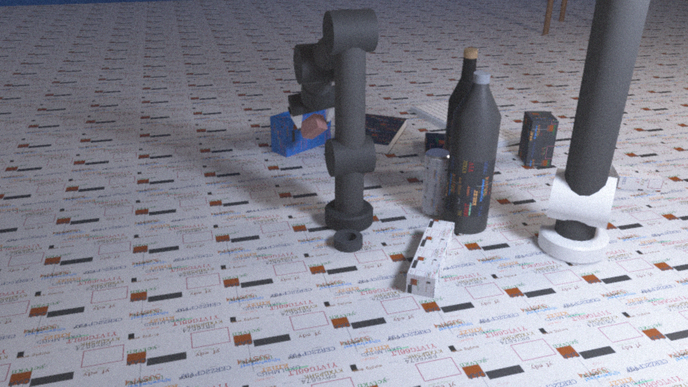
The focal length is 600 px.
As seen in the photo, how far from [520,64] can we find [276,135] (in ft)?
4.211

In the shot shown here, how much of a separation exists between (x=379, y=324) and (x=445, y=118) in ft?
3.087

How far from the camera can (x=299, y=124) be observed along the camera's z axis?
1.365m

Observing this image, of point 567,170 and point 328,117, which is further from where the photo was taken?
point 328,117

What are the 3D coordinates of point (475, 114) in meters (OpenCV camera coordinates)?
(0.237, -0.142, 1.074)

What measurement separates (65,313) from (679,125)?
168.2cm

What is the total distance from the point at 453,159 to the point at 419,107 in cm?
72.3

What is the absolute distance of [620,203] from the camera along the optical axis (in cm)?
130.4

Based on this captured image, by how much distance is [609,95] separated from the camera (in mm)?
929

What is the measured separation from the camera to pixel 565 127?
68.11 inches

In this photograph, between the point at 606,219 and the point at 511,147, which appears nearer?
the point at 606,219

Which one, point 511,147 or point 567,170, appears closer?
point 567,170

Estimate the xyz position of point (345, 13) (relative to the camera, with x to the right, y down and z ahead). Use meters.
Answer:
(0.002, -0.309, 1.024)

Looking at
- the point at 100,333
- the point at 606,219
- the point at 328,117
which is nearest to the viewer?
the point at 100,333

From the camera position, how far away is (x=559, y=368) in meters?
0.845

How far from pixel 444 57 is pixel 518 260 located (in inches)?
59.84

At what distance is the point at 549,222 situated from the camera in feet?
3.779

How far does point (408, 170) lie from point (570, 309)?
57.5 cm

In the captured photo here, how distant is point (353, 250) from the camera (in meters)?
1.112

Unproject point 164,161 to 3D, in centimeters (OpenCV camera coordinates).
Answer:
(-44.4, -7.9, 147.9)

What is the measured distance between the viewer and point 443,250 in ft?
3.437

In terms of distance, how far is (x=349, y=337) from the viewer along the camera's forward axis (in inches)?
35.41

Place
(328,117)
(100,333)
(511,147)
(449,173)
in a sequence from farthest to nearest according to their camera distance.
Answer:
(511,147) → (328,117) → (449,173) → (100,333)
